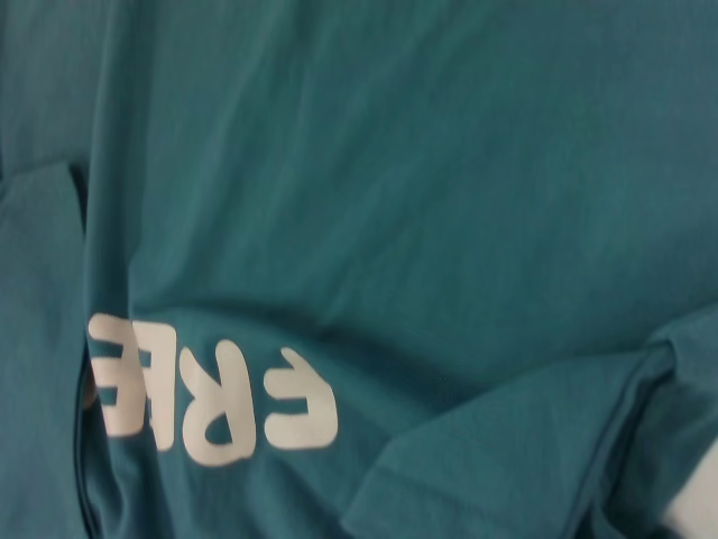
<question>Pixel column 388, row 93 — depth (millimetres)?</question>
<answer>272</answer>
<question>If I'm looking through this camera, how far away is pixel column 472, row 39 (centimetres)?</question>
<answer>25.7</answer>
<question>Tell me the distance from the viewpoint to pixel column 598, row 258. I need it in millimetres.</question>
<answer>225</answer>
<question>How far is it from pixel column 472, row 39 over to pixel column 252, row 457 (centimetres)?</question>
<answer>18.7</answer>
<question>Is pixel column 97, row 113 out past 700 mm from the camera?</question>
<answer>Nope</answer>
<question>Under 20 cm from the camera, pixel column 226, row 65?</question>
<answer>Nope</answer>
